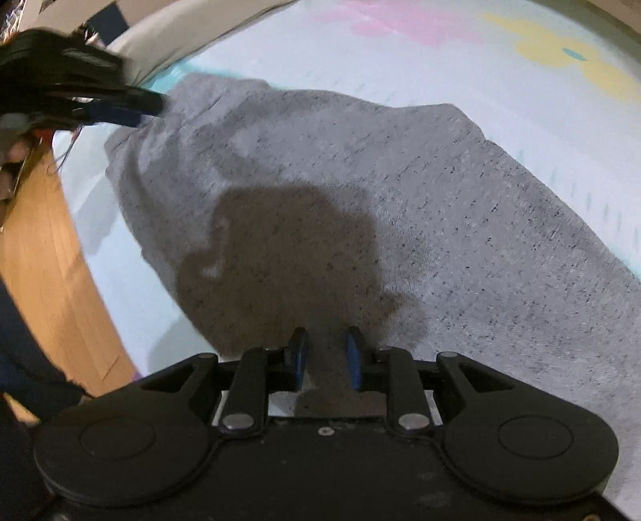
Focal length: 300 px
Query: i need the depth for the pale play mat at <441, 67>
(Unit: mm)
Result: ~237 mm
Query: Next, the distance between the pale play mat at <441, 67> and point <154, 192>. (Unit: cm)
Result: ~29.9 cm
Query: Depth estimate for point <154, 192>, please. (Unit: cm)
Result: ~21.2 cm
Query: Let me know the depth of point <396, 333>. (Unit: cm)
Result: ~14.9 cm
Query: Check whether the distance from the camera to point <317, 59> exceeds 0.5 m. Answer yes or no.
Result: no
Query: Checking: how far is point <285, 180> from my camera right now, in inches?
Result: ~7.4 in
